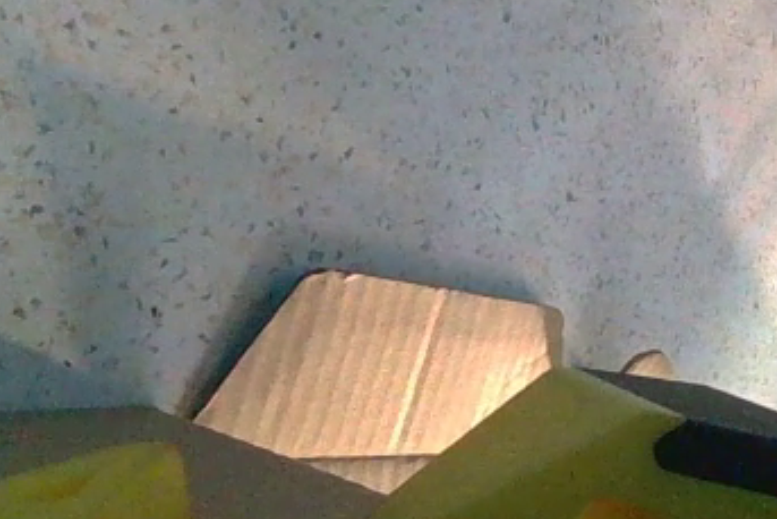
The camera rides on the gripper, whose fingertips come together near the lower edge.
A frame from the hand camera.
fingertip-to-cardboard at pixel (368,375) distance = 144 mm.
